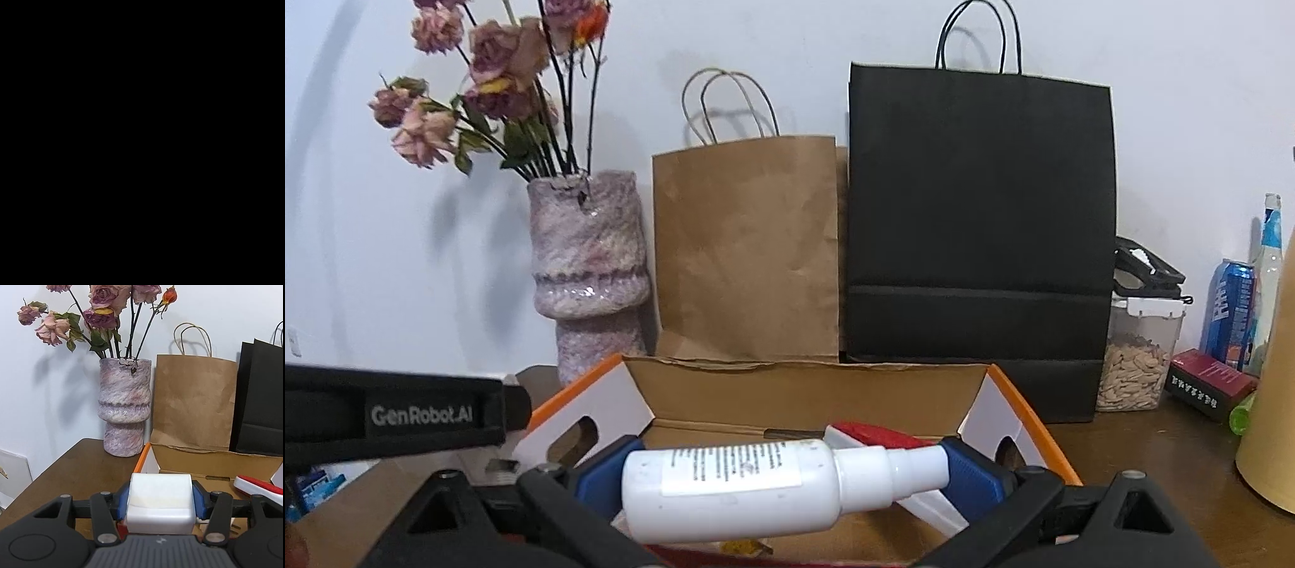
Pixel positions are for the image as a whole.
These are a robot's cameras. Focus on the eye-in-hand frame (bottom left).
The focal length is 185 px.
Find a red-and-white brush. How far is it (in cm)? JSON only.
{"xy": [262, 488], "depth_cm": 28.2}
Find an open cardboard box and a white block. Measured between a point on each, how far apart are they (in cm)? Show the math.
Open cardboard box: pixel (212, 464), depth ≈ 38.7 cm
White block: pixel (160, 504), depth ≈ 11.3 cm
Gap in the image plane ≈ 11.1 cm
Depth gap = 38.7 - 11.3 = 27.4 cm
Total distance = sqrt(gap in the image plane^2 + depth gap^2) = sqrt(11.1^2 + 27.4^2) = 29.6 cm
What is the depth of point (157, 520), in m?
0.105
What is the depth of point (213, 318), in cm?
40.3
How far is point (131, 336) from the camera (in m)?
0.324
